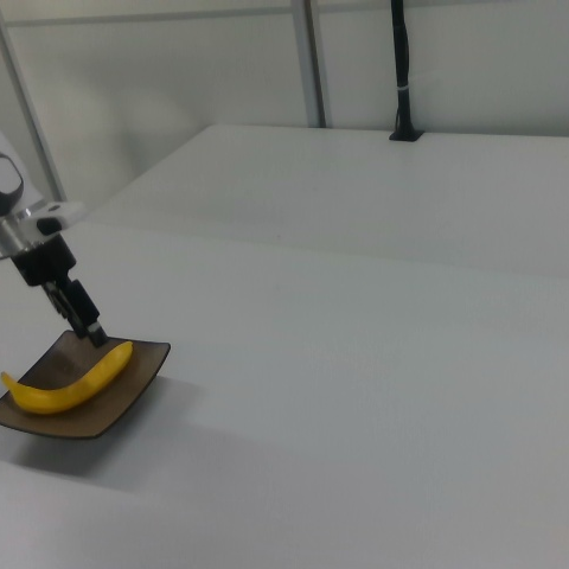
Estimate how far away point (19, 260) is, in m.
0.995
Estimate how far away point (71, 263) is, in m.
1.024
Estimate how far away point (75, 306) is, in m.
0.987
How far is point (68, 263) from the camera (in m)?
1.018
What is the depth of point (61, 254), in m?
1.010
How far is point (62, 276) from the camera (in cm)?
100.8
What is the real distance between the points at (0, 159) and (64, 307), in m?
0.223
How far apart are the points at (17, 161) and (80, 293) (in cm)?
19.7
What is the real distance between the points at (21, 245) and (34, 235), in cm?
2.4
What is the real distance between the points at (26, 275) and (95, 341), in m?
0.132
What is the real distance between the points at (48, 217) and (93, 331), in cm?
17.1
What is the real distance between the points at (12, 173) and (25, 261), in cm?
12.9
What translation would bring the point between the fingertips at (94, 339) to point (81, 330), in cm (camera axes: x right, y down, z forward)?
-3.0, -1.2, 3.2
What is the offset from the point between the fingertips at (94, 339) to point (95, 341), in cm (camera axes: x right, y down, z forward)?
1.6, 0.0, -4.8
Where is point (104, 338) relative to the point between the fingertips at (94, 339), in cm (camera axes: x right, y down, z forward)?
3.0, -0.5, -4.8
